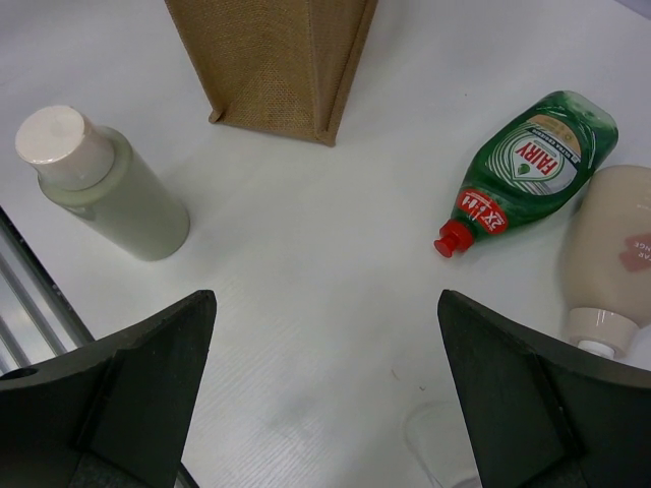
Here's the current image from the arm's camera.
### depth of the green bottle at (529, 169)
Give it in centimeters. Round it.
36 centimeters

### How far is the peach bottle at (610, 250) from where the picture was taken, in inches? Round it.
13 inches

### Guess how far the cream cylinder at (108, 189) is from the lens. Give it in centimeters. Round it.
28 centimeters

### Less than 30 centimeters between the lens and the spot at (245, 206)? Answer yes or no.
no

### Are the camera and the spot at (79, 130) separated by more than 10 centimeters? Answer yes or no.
yes

